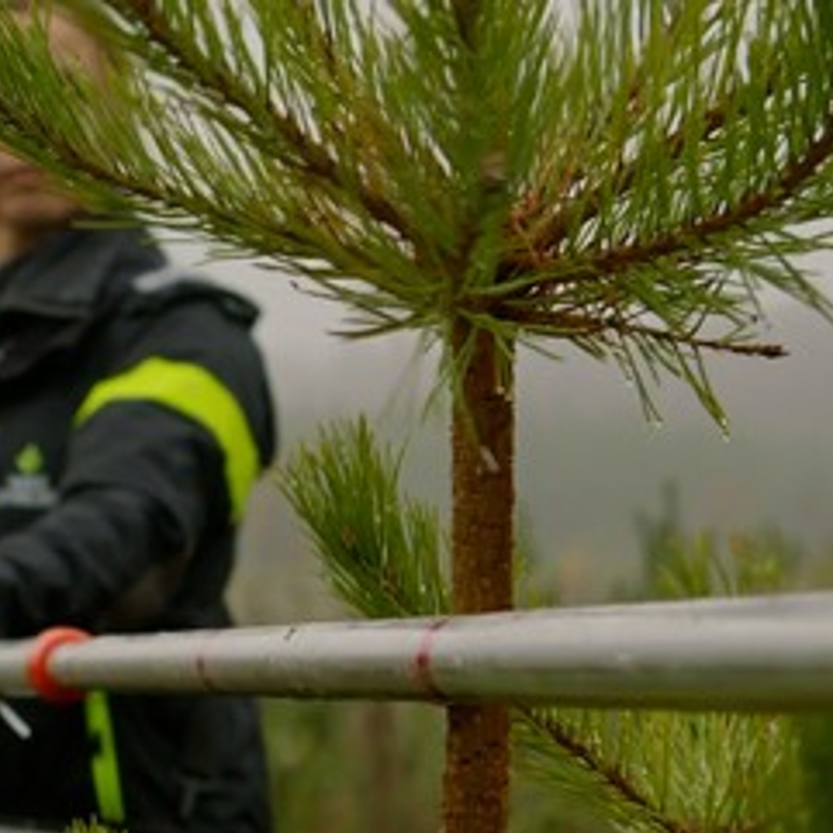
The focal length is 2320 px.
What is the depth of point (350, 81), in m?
1.098
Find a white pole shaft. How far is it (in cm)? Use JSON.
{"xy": [544, 661], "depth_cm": 95.9}
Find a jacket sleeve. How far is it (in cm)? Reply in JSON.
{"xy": [133, 471], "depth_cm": 211.1}
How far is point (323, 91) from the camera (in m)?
1.103
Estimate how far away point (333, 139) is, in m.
1.112
